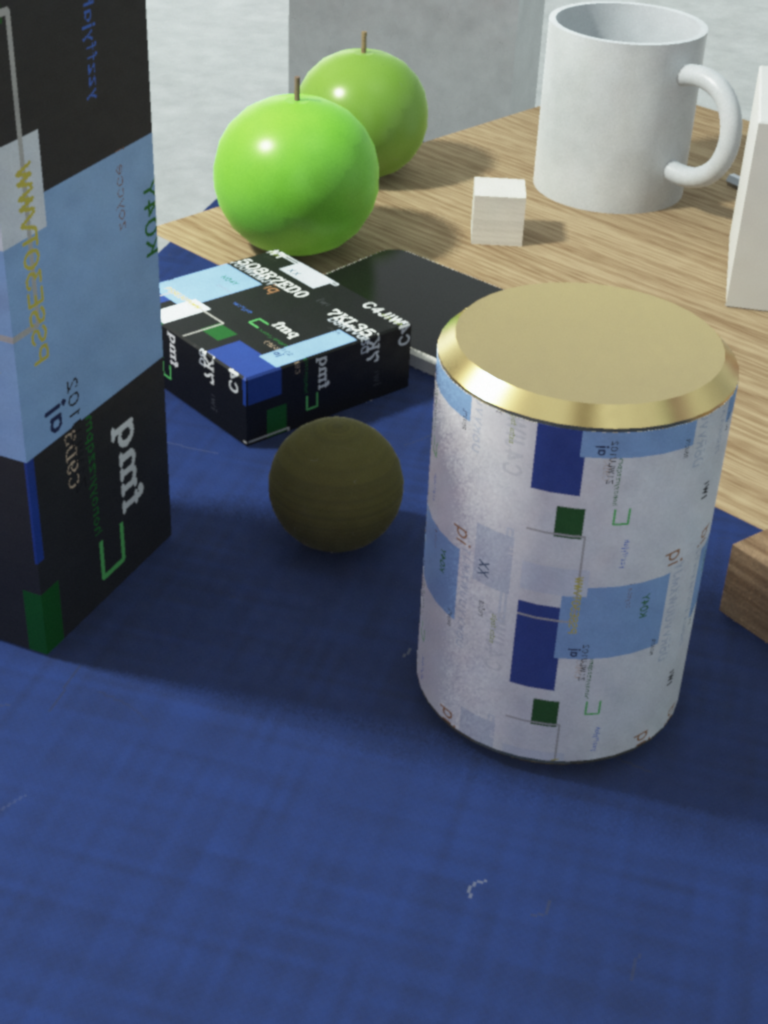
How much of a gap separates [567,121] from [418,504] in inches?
11.46

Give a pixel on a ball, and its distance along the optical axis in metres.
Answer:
(335, 484), 0.449 metres

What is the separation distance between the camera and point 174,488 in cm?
50.5

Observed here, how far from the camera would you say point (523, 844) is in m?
0.373

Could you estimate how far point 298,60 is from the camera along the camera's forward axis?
8.786ft

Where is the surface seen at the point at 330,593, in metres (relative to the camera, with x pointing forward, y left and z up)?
(0.458, 0.016, -0.025)

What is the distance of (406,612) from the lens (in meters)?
0.452

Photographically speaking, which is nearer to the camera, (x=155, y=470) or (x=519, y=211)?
(x=155, y=470)

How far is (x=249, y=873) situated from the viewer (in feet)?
1.186

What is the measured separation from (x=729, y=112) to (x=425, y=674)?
1.259ft

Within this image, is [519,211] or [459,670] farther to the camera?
[519,211]

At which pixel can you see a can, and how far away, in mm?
(568,516), 350 mm

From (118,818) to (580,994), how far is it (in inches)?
4.81

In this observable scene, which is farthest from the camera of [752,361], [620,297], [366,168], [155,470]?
[366,168]

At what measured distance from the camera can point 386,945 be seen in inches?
13.57

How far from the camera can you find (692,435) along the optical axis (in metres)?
0.345

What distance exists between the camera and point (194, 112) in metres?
2.931

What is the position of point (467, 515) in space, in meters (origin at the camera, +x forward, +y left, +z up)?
(0.365, -0.020, -0.001)

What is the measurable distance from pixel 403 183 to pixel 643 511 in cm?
43.5
